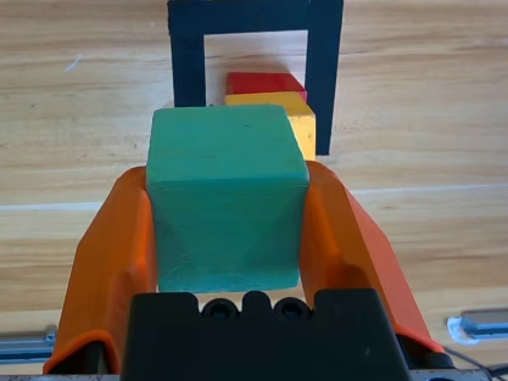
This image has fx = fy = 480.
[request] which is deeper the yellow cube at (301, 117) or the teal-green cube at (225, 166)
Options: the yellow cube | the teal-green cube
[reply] the yellow cube
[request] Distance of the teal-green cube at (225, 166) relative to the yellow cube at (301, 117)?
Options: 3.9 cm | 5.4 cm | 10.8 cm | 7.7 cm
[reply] 10.8 cm
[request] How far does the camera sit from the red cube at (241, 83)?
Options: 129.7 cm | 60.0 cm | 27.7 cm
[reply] 27.7 cm
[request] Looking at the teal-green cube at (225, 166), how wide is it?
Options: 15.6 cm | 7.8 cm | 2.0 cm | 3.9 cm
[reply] 3.9 cm
